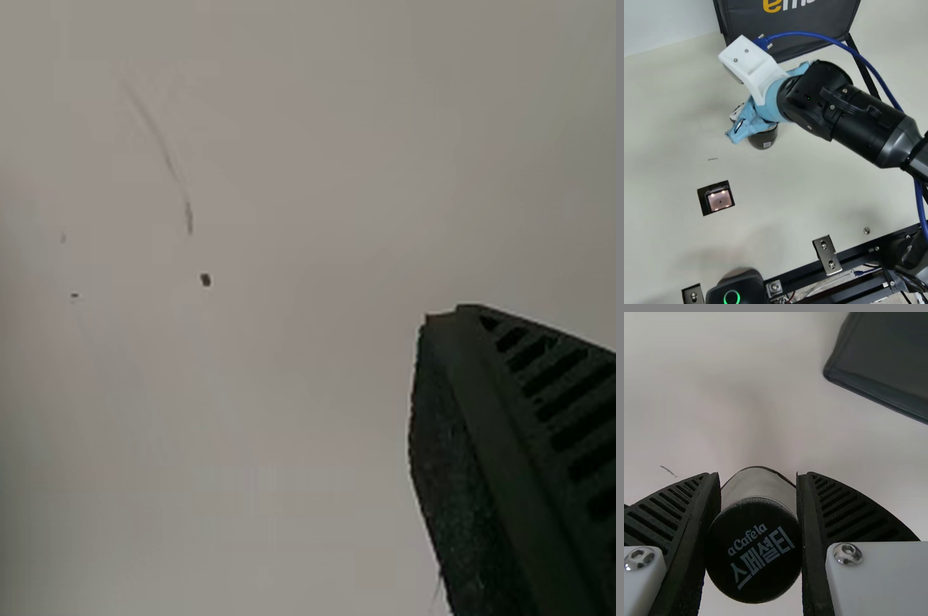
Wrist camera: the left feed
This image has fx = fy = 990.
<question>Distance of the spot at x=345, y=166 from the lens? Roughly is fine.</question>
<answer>46 cm.</answer>
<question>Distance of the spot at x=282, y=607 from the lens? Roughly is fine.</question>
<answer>36 cm.</answer>
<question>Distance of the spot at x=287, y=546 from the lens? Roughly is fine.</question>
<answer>37 cm.</answer>
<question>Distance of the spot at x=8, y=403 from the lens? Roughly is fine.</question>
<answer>40 cm.</answer>
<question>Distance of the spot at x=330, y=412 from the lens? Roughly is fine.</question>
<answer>40 cm.</answer>
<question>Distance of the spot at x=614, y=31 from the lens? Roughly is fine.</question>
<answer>50 cm.</answer>
